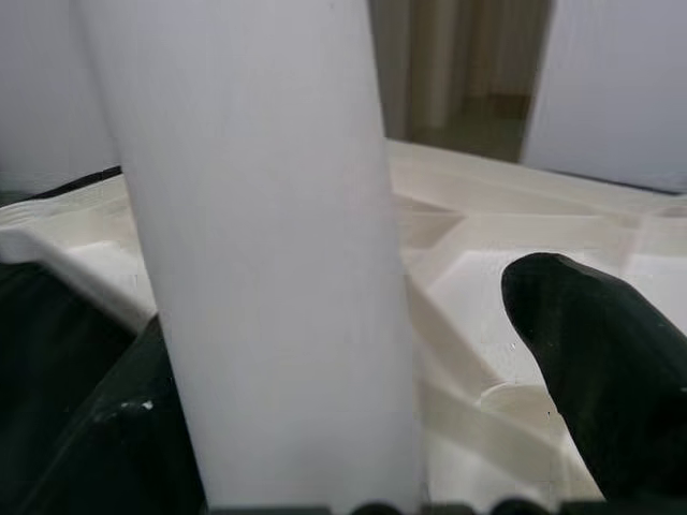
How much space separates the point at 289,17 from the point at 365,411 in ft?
0.17

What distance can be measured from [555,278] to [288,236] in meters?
0.06

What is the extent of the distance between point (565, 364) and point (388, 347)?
3.6cm

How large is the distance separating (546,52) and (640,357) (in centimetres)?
41.9

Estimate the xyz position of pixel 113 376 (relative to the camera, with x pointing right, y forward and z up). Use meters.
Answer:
(-0.034, 0.063, -0.018)

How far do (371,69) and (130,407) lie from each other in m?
0.06

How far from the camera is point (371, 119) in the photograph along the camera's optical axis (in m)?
0.06

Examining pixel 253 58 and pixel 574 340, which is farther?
pixel 574 340

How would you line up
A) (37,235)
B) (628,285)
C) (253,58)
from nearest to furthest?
(253,58), (628,285), (37,235)

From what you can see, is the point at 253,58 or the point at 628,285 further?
the point at 628,285

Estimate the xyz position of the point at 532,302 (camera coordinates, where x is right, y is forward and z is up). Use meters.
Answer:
(0.038, 0.087, -0.010)

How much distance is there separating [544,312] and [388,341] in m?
0.04

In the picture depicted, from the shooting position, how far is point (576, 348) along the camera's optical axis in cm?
7.3

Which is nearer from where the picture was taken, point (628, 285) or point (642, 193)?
point (628, 285)

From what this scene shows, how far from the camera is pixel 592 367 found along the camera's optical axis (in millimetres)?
69

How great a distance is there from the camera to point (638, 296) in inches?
2.74

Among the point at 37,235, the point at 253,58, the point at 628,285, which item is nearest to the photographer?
the point at 253,58

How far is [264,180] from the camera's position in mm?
52

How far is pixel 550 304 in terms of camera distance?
8.1cm

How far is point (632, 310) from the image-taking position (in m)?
0.07

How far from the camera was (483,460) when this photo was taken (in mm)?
167

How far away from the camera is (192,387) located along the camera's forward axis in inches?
2.28

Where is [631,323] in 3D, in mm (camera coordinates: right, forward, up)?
(43, 65, -11)
